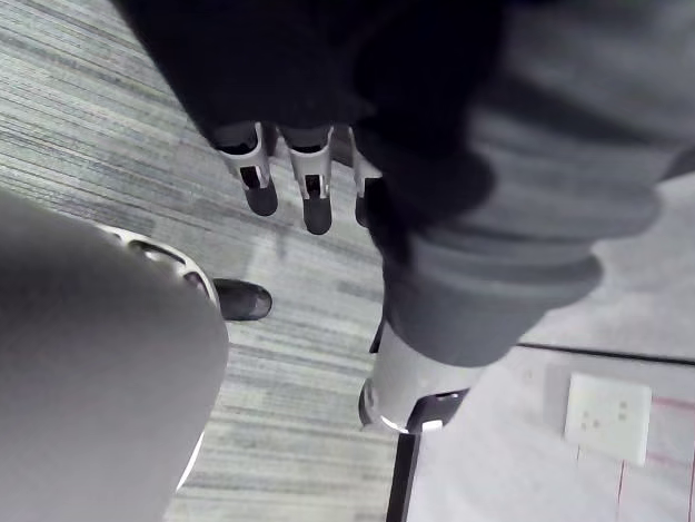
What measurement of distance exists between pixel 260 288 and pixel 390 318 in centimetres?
51.9

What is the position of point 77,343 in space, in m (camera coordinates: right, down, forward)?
(-0.090, 0.027, 0.112)

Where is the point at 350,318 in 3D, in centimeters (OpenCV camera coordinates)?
(0.7, 11.4, 65.0)

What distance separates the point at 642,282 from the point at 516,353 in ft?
0.65

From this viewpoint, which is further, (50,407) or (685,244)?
(685,244)

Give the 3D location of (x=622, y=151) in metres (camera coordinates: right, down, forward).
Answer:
(0.035, -0.014, 0.043)

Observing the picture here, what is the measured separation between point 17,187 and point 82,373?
575mm

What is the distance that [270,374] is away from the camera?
0.60 m

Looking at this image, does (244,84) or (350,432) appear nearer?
(244,84)

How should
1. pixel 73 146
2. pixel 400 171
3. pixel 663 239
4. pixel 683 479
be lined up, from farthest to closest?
pixel 73 146, pixel 663 239, pixel 683 479, pixel 400 171

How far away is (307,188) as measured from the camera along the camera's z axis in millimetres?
209

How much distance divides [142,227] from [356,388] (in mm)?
469

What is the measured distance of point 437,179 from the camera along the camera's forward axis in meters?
0.06

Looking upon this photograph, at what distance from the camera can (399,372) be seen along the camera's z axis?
0.09 metres

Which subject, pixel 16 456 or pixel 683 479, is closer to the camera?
pixel 16 456

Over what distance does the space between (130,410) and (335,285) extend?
0.52 m

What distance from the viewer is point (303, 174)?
0.19 metres

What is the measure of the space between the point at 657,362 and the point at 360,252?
461mm

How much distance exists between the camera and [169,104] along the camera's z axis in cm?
57.2

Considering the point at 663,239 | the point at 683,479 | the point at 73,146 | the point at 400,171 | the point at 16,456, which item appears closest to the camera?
the point at 400,171

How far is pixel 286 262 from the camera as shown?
618 mm

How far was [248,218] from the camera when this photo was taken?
1.971ft

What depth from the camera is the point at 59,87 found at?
1.732ft
